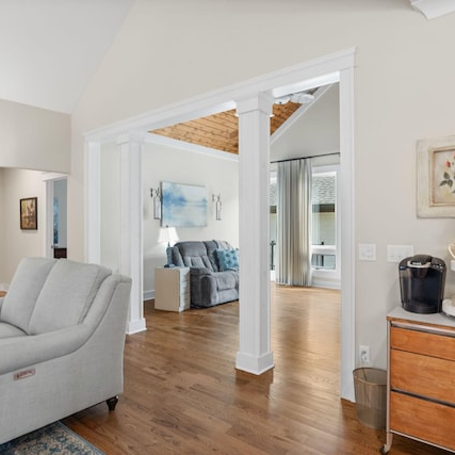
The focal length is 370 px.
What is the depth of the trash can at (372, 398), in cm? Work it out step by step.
Opposite edges: (372, 367), (372, 427)
Actual size ≈ 37.9 cm
Size in pixels = 427 - 367 = 60 px
Depth = focal length × actual size / size in pixels = 370 × 37.9 / 60 = 233.7 cm
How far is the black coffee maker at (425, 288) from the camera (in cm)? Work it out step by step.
Opposite edges: (422, 254), (422, 314)
Actual size ≈ 34.0 cm
Size in pixels = 314 - 254 = 60 px
Depth = focal length × actual size / size in pixels = 370 × 34.0 / 60 = 209.7 cm
